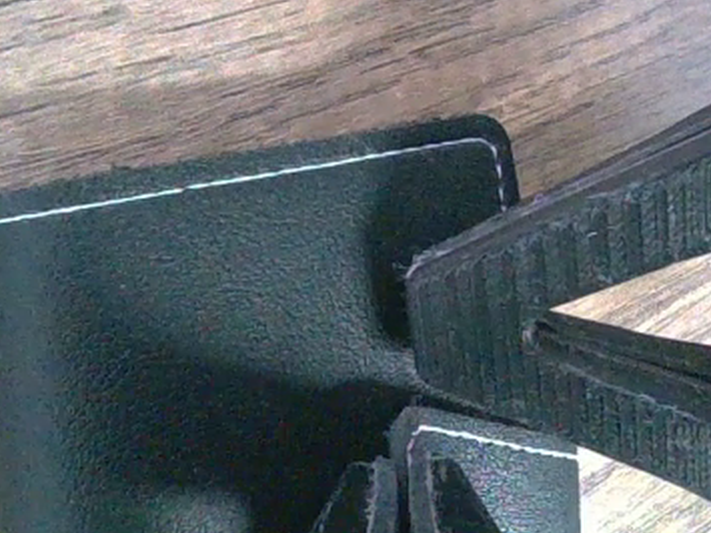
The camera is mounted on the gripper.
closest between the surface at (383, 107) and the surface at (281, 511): surface at (281, 511)
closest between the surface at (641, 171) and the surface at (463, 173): surface at (641, 171)
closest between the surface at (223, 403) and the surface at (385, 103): surface at (223, 403)
